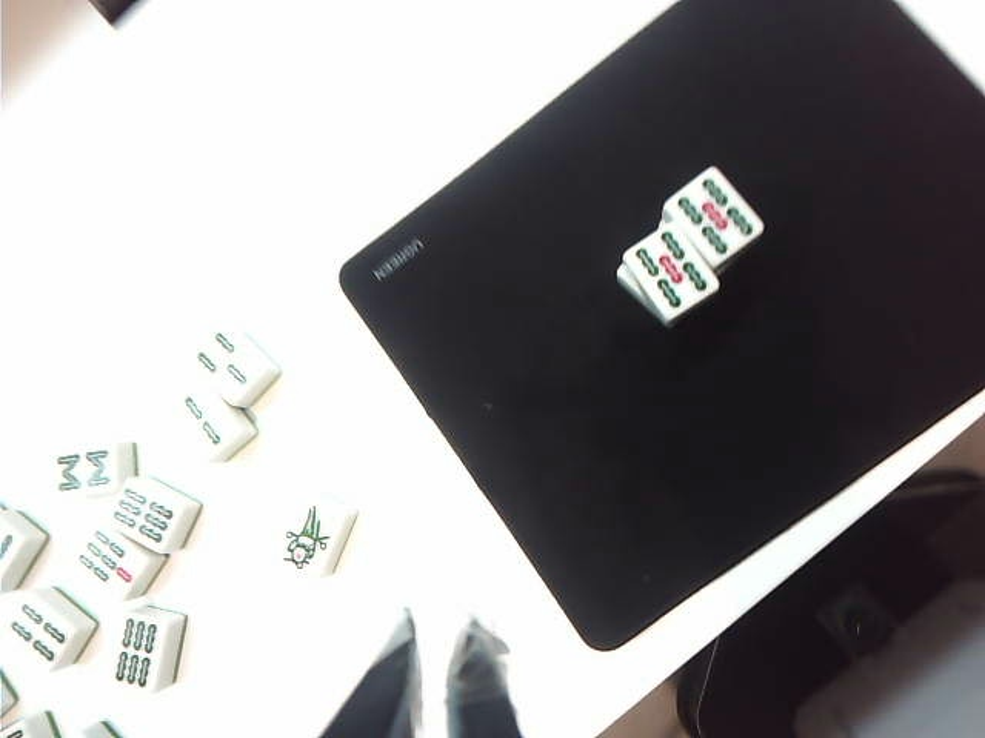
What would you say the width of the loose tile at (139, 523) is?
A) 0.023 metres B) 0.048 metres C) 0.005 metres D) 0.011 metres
B
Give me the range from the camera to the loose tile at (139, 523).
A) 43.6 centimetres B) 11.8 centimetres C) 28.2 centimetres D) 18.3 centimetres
A
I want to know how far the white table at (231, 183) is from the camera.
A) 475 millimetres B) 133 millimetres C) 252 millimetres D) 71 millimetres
A
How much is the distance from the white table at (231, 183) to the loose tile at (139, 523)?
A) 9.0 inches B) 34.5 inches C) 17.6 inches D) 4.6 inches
A
